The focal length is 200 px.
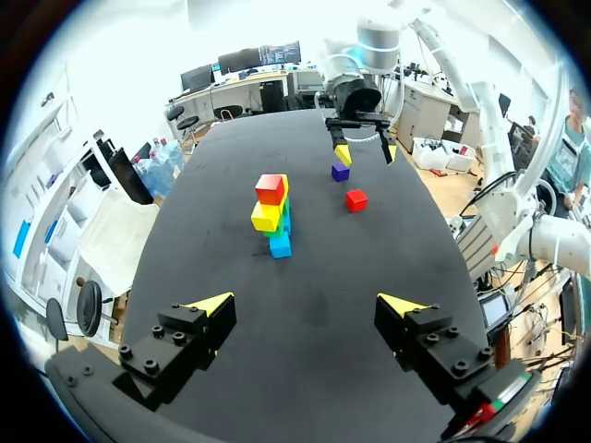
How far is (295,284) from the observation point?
285 millimetres

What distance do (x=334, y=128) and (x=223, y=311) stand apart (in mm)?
343

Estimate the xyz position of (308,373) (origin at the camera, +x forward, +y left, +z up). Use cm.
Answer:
(20.2, -0.6, -19.5)

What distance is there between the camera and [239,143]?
1.887ft

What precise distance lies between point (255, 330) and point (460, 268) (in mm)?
371

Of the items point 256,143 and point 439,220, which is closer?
point 439,220

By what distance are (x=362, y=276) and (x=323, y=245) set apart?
0.084 metres

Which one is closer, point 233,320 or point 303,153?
point 233,320

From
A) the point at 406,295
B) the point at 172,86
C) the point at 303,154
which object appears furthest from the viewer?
the point at 172,86

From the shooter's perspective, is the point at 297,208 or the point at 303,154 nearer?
the point at 297,208

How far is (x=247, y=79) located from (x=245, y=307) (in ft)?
8.314

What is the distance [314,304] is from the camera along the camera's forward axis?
265 millimetres

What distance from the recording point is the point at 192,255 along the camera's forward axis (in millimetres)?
324

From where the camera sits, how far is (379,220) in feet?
1.156

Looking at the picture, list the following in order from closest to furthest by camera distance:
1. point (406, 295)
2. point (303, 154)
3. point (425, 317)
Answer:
point (425, 317) < point (406, 295) < point (303, 154)

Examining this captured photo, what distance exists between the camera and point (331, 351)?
0.221 meters

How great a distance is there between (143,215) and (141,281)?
85.1 cm

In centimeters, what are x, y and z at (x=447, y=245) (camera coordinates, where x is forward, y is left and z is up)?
(30.4, -27.9, -4.0)

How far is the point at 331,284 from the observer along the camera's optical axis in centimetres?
28.2

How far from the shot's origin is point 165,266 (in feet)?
1.014

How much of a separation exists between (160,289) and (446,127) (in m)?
2.533

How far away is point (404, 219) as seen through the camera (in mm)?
350

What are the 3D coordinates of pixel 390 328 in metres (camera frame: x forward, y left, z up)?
(0.081, -0.043, -0.051)
